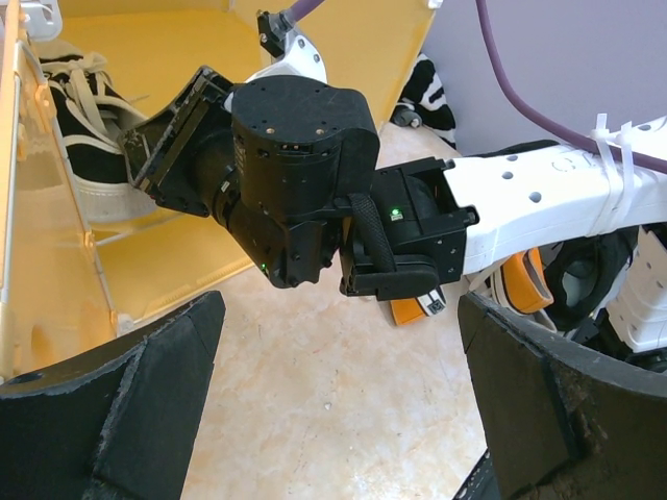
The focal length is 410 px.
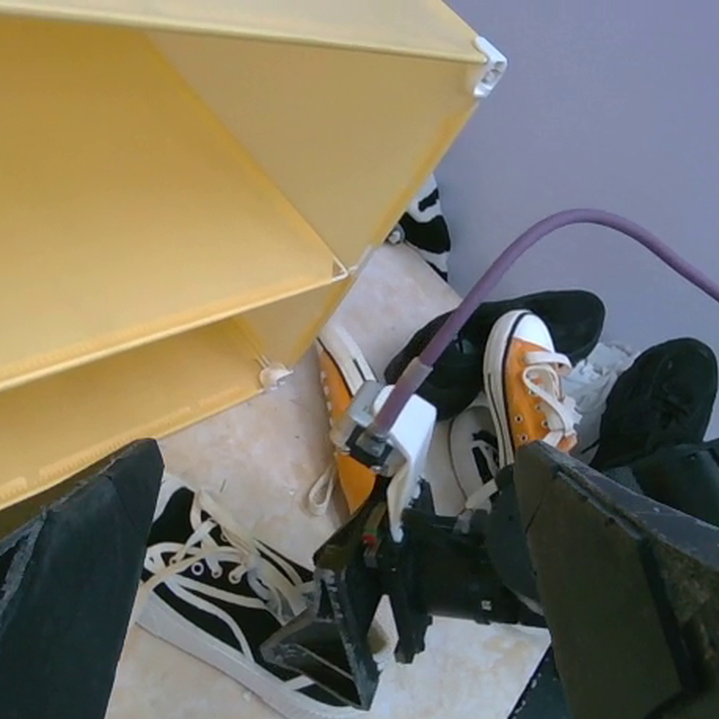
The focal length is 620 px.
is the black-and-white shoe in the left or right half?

left

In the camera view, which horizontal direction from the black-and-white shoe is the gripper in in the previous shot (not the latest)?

right

